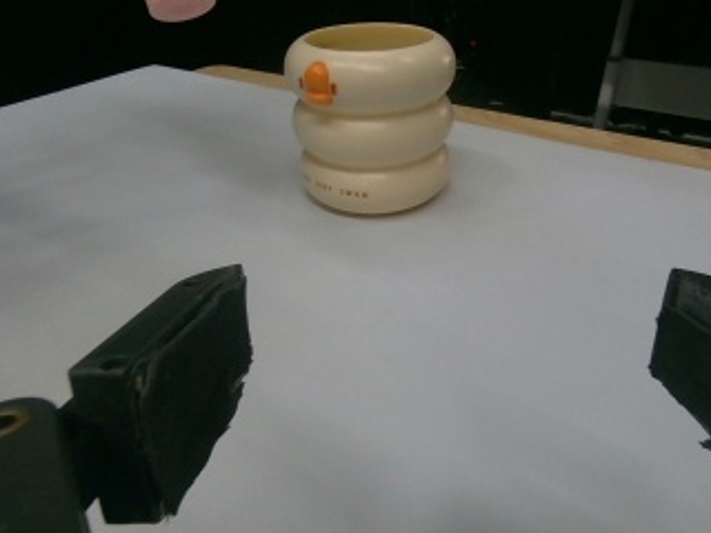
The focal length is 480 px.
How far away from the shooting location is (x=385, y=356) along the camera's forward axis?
0.702 ft

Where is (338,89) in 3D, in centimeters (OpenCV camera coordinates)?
(-0.8, -9.4, 25.9)

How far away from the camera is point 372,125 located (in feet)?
0.895

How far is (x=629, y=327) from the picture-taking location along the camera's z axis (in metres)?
0.214

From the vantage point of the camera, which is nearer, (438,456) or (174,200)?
(438,456)

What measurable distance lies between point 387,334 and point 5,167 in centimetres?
36.2

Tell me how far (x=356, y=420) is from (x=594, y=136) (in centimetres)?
38.6

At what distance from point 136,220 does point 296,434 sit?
0.205 metres

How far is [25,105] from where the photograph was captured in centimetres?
53.9

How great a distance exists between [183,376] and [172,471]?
1.3cm

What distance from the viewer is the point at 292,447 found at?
182mm

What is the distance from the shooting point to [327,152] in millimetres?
287

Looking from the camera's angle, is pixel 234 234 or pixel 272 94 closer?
pixel 234 234

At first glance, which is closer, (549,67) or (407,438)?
(407,438)

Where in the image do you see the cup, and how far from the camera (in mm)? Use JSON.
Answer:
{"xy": [372, 114], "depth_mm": 269}

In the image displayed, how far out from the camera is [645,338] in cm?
20.7

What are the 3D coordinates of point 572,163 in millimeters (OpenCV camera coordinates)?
(165, -79, 354)

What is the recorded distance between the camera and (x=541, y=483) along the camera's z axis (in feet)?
0.527
